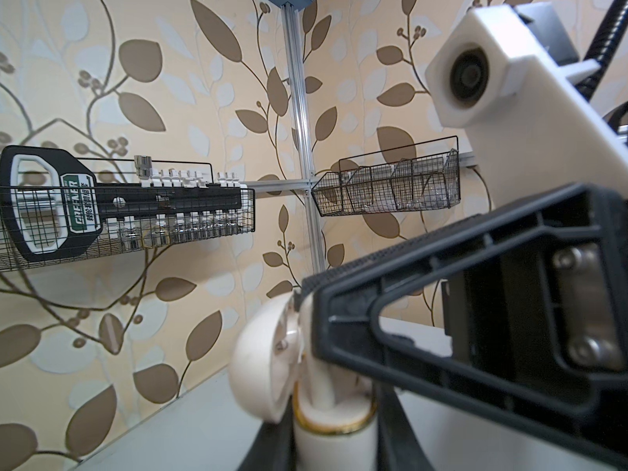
closer to camera (the cream charging case at [336, 444] vs pixel [110, 384]) ... the cream charging case at [336, 444]
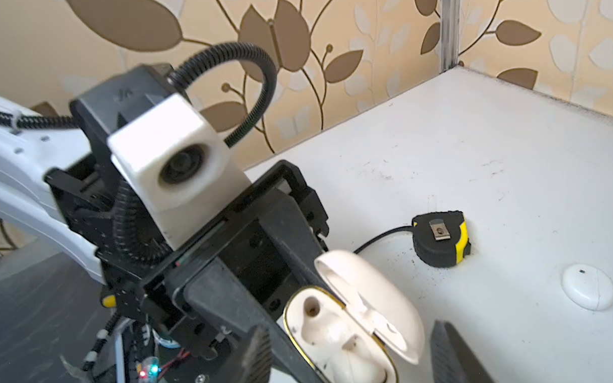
closer to camera (pixel [404, 84] vs pixel [438, 275]) ... pixel [438, 275]
